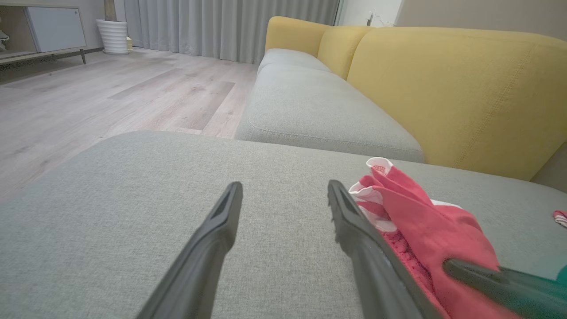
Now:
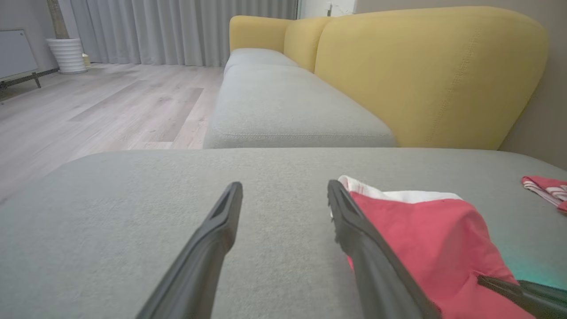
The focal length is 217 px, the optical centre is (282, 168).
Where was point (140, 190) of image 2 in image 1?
[184, 168]
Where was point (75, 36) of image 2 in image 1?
[122, 20]
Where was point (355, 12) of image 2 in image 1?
[396, 24]
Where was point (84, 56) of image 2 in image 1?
[128, 39]
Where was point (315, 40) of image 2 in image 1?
[352, 48]
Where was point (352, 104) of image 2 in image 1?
[383, 115]
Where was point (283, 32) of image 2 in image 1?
[319, 37]
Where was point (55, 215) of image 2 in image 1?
[109, 179]
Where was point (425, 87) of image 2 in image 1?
[462, 107]
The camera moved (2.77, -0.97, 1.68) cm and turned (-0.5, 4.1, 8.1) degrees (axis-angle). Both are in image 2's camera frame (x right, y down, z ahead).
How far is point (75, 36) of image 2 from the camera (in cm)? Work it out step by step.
Same point in image 1: (122, 20)
Lens distortion: too large to triangulate
Estimated depth ~ 269.8 cm
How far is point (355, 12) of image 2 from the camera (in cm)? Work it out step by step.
Same point in image 1: (396, 24)
Lens distortion: small
Without the rotation = (396, 24) rotated by (0.5, -4.1, -8.1) degrees = (357, 13)
Shift in x = 357 - 355 = 2 px, too small to triangulate
Estimated depth ~ 155.6 cm
